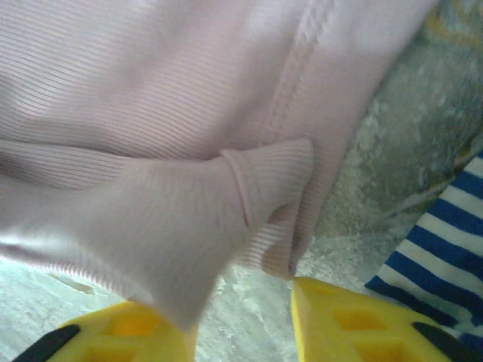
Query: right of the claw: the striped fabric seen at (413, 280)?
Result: Yes
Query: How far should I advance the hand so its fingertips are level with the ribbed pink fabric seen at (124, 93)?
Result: 2.8 centimeters
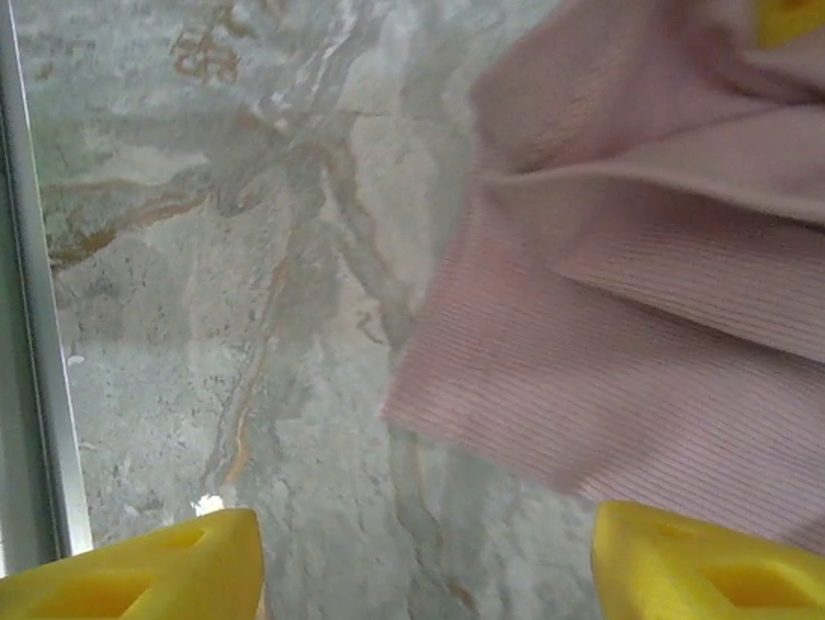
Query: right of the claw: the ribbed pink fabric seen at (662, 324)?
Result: Yes
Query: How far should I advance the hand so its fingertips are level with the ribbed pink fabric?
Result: 5.3 centimeters
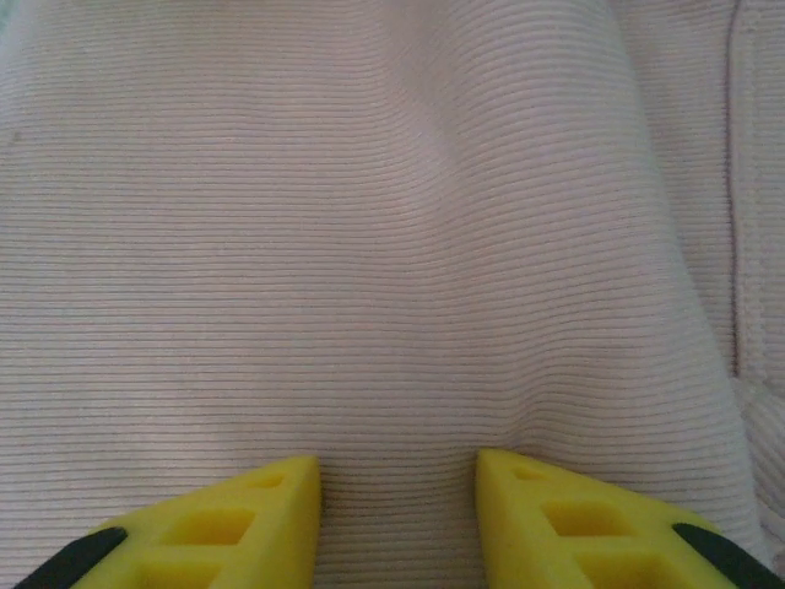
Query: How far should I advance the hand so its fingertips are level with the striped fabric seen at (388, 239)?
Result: 3.2 centimeters
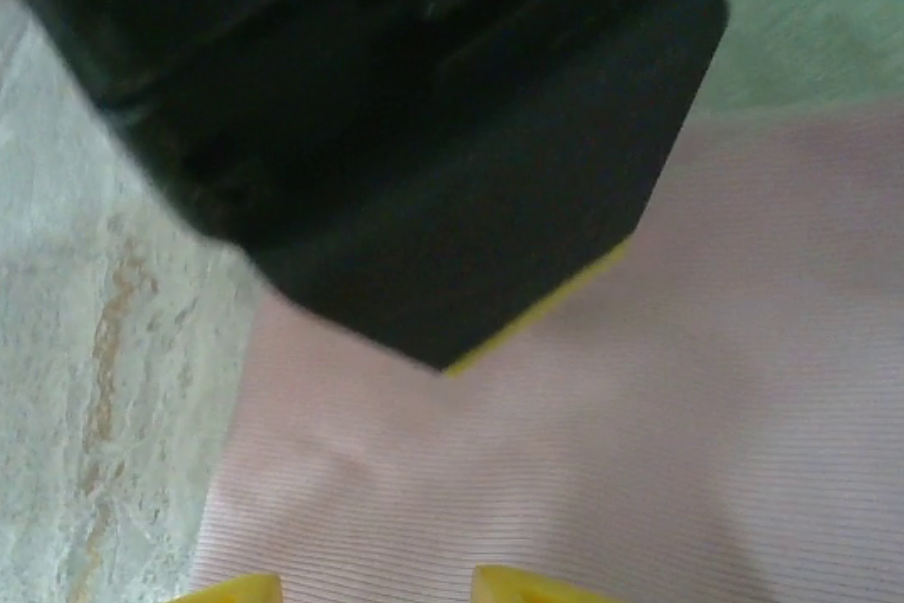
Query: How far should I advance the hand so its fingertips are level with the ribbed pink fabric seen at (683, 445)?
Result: 5.6 centimeters
